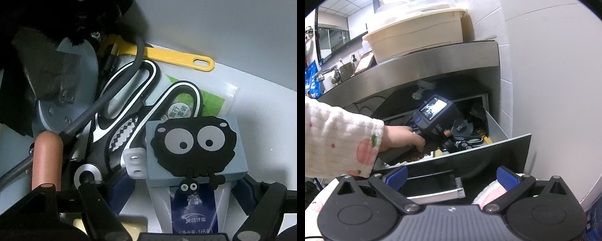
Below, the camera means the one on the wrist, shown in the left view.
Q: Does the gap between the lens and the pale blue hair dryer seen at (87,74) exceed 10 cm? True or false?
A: true
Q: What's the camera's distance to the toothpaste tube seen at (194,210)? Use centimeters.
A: It's roughly 11 cm from the lens.
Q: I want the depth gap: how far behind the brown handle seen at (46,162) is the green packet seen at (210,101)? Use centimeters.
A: 5 cm.
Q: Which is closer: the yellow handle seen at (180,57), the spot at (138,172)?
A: It's the spot at (138,172).
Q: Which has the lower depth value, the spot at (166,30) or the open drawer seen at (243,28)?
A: Closer: the open drawer seen at (243,28)
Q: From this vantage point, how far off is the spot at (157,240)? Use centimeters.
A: I'd say 6 cm.
